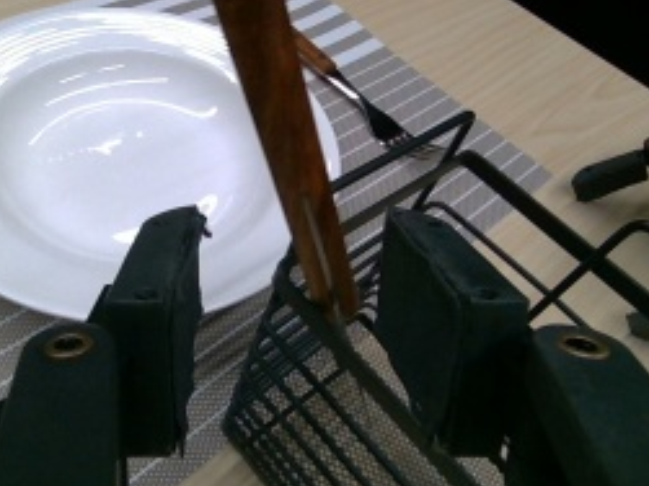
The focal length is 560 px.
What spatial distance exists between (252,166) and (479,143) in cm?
16.7

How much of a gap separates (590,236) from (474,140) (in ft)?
0.299

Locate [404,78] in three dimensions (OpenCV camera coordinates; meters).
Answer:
(0.055, -0.117, 0.406)

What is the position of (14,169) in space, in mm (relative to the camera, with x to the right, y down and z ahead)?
(-155, -37, 259)

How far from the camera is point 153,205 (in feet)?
0.905

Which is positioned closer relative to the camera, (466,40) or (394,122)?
(394,122)

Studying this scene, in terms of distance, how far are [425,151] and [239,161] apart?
0.120 meters

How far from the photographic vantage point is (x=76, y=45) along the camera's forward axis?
0.296 m

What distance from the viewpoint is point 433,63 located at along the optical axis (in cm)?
42.6

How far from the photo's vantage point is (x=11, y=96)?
27.1 centimetres

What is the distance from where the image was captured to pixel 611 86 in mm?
468

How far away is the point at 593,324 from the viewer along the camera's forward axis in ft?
1.059

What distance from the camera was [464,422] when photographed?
0.080 m

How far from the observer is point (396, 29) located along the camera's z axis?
17.35 inches

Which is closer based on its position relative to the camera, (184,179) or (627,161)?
(184,179)

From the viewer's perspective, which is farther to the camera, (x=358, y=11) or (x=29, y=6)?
(x=358, y=11)

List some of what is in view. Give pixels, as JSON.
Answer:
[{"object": "handle", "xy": [275, 109]}]

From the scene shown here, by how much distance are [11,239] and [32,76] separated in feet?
0.352
